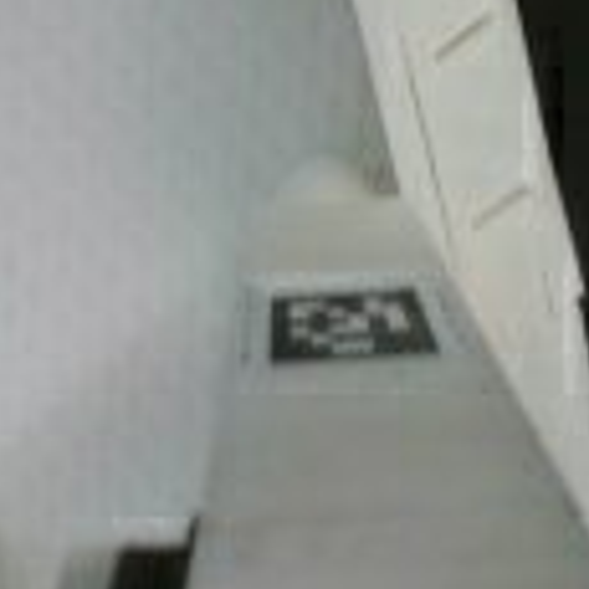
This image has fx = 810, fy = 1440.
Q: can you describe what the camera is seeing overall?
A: it's a blurry view of a pale grey surface that narrows toward the top, with a printed marker on it. there's a plain light wall-like area on the left and an off-white slanted piece with a couple of slot-like lines on the right. dark patches show at the upper right and lower left.
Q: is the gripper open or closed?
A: can't tell, since no gripper fingers are clearly visible in this view.
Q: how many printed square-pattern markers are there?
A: there's just one.
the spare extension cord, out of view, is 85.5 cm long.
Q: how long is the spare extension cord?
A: it's 85.5 cm long.
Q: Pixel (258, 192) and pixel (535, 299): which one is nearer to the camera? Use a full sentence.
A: Of pixel (258, 192) and pixel (535, 299), the one in front from the camera's view is pixel (535, 299).
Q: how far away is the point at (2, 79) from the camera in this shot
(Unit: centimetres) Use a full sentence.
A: The point at (2, 79) has a depth from the camera of 17.9 cm.
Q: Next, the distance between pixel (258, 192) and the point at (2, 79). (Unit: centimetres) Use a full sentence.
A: The point at (2, 79) lies at a distance from pixel (258, 192) of about 5.8 cm.
